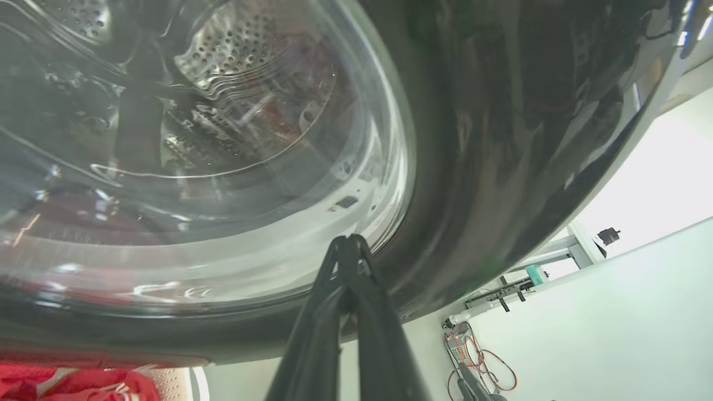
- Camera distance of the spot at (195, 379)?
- Its depth is about 365 mm.
